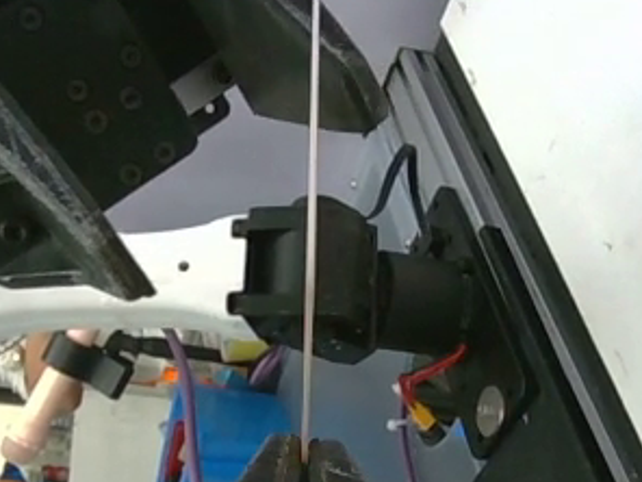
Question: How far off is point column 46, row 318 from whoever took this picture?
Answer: 53.3 centimeters

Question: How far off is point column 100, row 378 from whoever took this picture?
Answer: 94.7 centimeters

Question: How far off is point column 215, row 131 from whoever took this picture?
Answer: 79.5 centimeters

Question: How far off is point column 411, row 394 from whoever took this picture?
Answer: 55.1 centimeters

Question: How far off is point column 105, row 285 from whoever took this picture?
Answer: 15.0 centimeters

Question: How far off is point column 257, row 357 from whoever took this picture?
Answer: 92.7 centimeters

